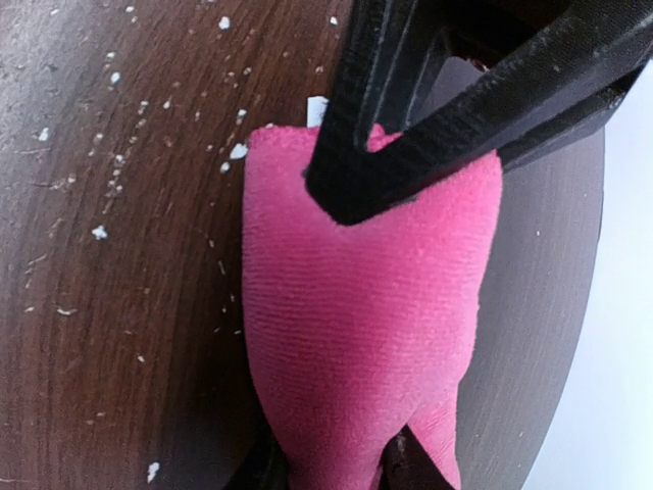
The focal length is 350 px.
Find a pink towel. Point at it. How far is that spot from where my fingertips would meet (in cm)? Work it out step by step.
Where the fingertips would meet: at (337, 428), depth ~ 9.2 cm
Pink towel: at (361, 311), depth ~ 6.5 cm
Ahead = object depth - fingertip depth = 6.5 - 9.2 = -2.7 cm
Right of the fingertips ~ 0.4 cm
Down from the fingertips ~ -4.1 cm
Total distance = sqrt(ahead**2 + right**2 + down**2) = sqrt((-2.7)**2 + 0.4**2 + (-4.1)**2) = 4.9 cm
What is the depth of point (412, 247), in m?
0.064
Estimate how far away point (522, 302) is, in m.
0.226
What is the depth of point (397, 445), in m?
0.070
